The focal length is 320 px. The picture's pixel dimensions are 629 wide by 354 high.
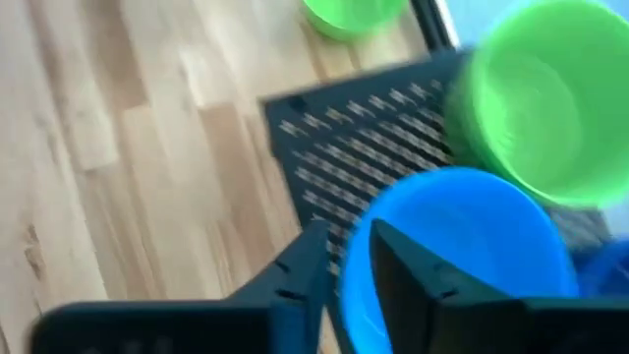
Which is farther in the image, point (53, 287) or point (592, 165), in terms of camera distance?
point (53, 287)

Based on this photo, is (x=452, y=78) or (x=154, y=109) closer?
(x=452, y=78)

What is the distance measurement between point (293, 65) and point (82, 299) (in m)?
0.321

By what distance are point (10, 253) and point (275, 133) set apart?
29.5 cm

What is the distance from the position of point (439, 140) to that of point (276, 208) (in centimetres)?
18.4

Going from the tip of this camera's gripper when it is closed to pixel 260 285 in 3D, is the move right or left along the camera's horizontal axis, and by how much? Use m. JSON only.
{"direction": "left", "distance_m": 0.022}

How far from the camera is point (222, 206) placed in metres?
0.331

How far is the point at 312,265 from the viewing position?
71 mm

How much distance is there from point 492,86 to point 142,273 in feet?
1.155

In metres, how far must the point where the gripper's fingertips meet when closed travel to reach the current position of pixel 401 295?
0.038

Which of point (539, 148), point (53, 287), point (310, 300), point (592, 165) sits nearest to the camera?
point (310, 300)

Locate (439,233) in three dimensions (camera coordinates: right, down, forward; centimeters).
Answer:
(7.7, 3.6, 20.4)

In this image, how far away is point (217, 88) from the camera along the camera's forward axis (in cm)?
34.3

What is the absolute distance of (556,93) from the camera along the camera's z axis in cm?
22.4

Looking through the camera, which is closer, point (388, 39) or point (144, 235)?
point (144, 235)

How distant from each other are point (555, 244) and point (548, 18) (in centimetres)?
14.0

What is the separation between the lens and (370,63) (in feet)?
1.227

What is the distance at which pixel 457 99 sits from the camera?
19.6cm

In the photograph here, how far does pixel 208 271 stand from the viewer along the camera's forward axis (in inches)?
12.70

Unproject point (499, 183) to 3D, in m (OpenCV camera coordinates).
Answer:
(0.097, 0.003, 0.172)

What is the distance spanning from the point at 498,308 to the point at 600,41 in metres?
0.248

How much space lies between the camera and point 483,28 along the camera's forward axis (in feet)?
1.285

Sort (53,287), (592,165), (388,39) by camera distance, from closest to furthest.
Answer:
(592,165) < (53,287) < (388,39)

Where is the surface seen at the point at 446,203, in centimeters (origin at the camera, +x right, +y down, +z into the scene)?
(7.5, 1.5, 18.8)

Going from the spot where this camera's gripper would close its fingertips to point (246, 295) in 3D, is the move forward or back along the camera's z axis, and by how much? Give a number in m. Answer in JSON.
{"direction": "back", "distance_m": 0.051}

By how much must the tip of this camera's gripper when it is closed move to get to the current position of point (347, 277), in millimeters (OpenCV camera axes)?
(3, 31, 48)

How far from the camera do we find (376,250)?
0.091 metres
